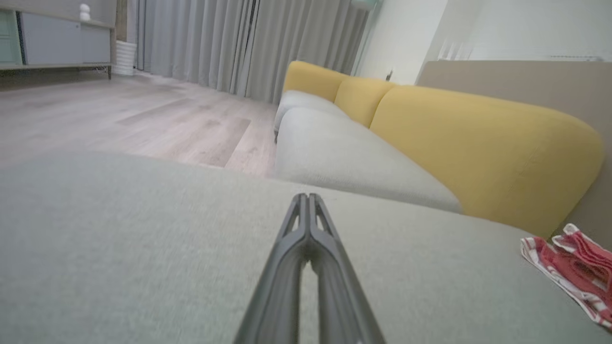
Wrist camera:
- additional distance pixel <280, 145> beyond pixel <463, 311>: 31 in.
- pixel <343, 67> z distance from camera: 135 in.
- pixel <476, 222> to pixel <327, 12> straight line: 139 in.
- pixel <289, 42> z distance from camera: 127 in.
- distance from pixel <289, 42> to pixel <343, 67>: 33 in.
